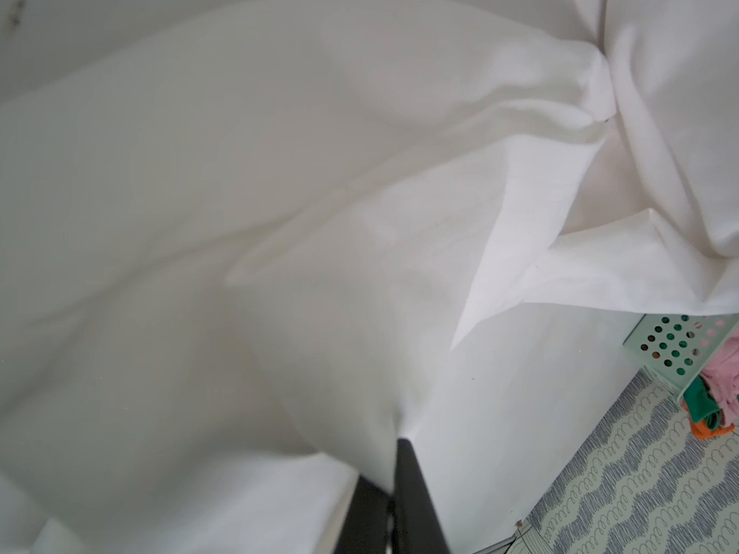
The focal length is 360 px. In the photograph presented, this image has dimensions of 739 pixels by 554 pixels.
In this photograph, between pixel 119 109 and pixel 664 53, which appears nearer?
pixel 119 109

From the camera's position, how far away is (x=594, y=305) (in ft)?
0.66

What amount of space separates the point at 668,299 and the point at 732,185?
0.202ft

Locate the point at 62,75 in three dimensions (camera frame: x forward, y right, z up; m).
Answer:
(0.090, -0.074, 0.046)

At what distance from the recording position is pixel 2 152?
9.2 cm

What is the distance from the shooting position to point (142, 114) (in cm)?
10.1

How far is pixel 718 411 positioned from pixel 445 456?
430 millimetres

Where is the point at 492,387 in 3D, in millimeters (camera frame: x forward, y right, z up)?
(314, 107, -89)

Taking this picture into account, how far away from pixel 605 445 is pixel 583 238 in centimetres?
65.8

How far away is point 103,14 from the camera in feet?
0.29

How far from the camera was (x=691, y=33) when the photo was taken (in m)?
0.14

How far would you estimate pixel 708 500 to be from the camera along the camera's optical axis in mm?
558

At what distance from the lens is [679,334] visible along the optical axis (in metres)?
0.45

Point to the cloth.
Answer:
(272, 164)

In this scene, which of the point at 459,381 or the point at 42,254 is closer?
the point at 42,254

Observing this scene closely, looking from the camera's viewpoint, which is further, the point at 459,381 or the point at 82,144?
the point at 459,381

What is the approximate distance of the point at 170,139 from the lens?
10.7cm

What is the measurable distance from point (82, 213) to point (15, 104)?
0.091 feet
